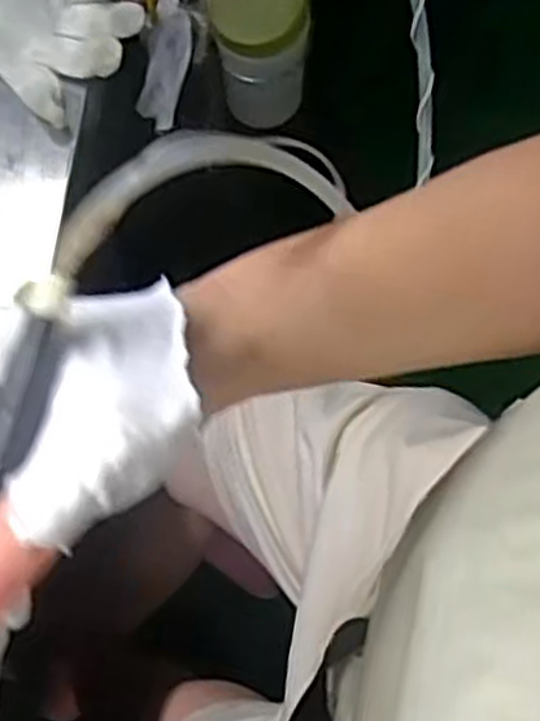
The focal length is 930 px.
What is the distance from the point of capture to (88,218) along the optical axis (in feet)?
0.792

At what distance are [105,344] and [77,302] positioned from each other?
2.5cm

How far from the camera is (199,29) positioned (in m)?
0.718

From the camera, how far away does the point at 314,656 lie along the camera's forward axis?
0.600 m

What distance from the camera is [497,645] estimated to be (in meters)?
0.265

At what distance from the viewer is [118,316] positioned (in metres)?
0.261

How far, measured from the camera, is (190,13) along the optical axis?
71.3 cm

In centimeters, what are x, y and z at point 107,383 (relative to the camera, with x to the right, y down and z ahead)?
(-4.3, 0.6, 24.3)

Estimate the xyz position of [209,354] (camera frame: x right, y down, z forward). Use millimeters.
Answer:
(-18, -2, 266)

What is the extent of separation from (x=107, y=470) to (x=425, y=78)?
0.357 m

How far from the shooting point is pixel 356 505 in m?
0.615

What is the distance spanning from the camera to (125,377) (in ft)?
0.805

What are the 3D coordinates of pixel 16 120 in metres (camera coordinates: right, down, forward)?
(-0.171, -0.161, 0.610)

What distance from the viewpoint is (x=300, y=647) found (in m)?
0.607
